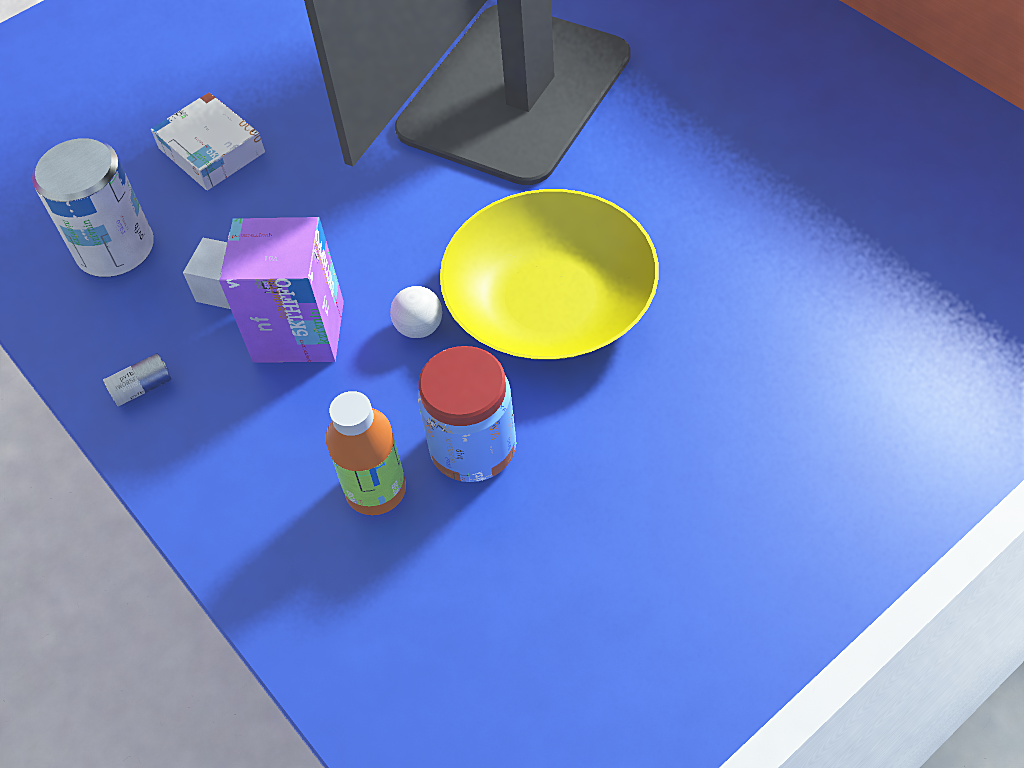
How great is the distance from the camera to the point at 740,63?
1.23 m

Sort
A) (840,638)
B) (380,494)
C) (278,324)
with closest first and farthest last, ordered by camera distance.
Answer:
(840,638), (380,494), (278,324)

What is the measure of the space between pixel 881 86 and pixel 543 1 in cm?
34.5

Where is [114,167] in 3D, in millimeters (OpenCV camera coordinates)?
(-341, -186, 1048)

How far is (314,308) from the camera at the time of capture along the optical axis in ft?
3.24

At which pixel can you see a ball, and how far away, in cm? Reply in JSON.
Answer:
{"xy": [416, 312], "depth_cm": 102.5}

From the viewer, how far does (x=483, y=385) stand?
0.91 m

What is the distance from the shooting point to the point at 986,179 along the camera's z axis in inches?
44.08

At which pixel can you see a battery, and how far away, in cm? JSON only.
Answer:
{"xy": [137, 379], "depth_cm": 102.5}

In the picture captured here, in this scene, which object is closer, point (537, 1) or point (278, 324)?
point (278, 324)

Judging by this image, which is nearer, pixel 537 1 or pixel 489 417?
pixel 489 417

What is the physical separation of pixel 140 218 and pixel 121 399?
0.18 m

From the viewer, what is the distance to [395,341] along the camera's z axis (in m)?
1.06

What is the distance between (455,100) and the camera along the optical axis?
1.21m

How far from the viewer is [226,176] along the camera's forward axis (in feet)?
3.87

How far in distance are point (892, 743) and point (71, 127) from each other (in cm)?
97.0

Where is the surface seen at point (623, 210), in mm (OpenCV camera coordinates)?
(98, -153, 1075)

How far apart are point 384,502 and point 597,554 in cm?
17.0

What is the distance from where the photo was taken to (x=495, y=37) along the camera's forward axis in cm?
125.7
